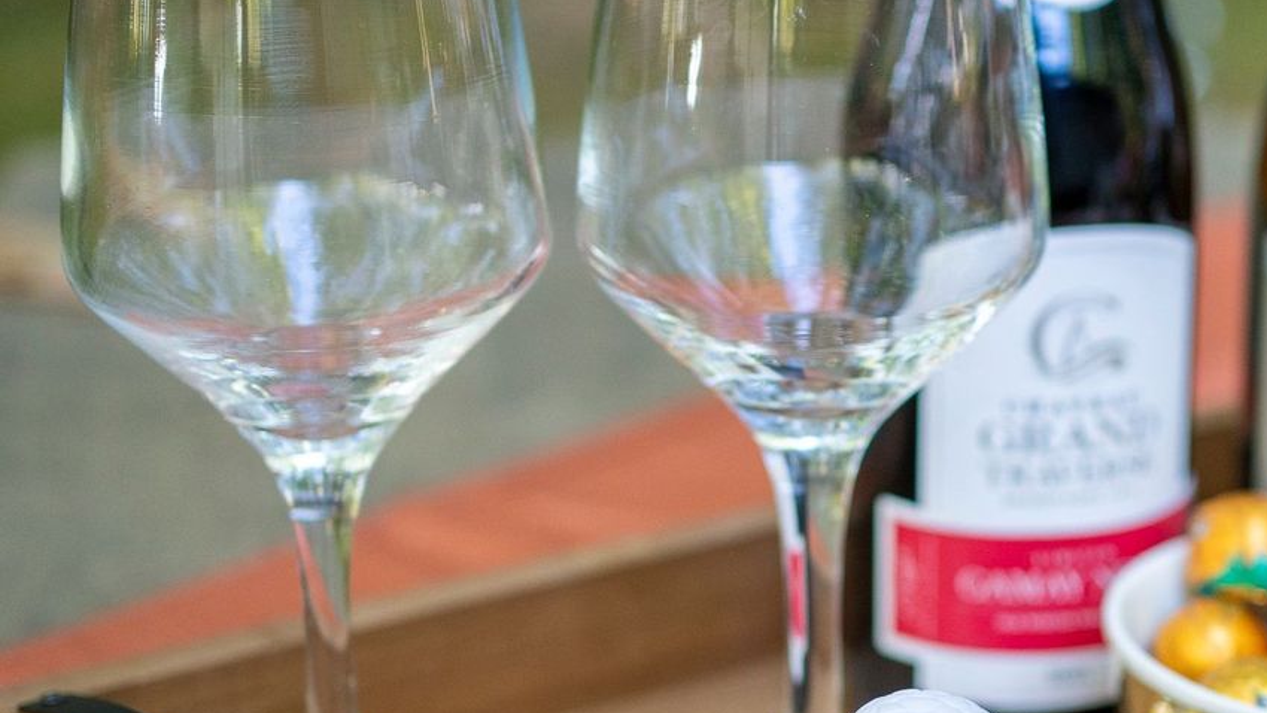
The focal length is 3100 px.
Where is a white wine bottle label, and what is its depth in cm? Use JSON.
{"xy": [1044, 473], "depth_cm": 70.4}
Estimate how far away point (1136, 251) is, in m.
0.693
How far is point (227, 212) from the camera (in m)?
0.585
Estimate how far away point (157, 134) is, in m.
0.568
